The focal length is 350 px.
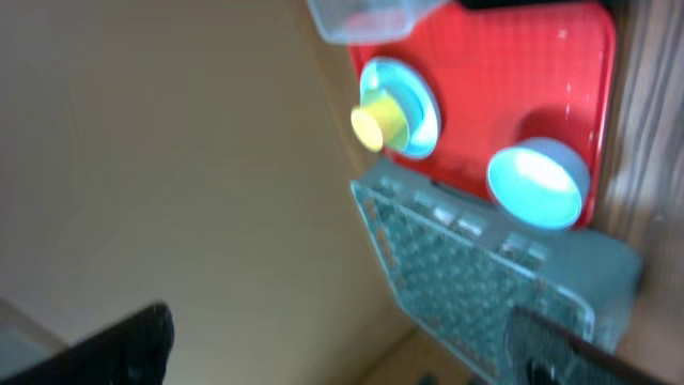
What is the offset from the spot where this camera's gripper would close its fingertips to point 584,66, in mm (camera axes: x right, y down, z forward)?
(247, -160, 250)

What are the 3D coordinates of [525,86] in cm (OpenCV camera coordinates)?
(22.0, -12.4, 40.6)

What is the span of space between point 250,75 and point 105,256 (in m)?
0.455

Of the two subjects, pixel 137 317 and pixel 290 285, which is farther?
pixel 290 285

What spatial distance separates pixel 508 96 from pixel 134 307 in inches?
31.22

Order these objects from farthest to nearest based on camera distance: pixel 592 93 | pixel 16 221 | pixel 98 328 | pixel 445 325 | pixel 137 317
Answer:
pixel 445 325
pixel 98 328
pixel 16 221
pixel 592 93
pixel 137 317

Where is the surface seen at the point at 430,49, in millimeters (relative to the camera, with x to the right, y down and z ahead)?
(129, -200, 488)

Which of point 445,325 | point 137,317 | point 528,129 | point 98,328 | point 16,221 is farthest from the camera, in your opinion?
point 445,325

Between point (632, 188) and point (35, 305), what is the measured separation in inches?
36.81

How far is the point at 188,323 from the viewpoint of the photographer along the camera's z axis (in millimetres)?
805

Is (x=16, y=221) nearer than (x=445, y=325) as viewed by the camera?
Yes

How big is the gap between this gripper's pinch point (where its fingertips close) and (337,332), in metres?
1.083

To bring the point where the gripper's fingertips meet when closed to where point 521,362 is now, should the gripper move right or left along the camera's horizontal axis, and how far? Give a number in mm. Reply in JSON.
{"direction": "right", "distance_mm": 46}

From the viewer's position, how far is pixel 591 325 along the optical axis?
396 millimetres

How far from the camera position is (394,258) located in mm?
897

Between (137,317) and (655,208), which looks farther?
(655,208)

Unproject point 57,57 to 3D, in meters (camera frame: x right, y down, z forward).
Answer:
(-0.442, -0.210, 0.539)

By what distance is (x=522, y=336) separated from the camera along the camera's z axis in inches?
3.40

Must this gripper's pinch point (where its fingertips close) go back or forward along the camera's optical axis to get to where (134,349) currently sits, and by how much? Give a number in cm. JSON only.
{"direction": "back", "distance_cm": 1.8}

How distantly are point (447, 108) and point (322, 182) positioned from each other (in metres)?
0.433

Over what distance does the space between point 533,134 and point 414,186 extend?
0.254m

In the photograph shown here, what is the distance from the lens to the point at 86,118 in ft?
1.912

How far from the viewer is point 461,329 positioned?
821mm

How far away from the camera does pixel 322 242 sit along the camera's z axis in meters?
0.955

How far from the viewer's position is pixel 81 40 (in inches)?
21.60

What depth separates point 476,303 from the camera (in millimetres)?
701

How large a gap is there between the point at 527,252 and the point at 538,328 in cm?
44.6
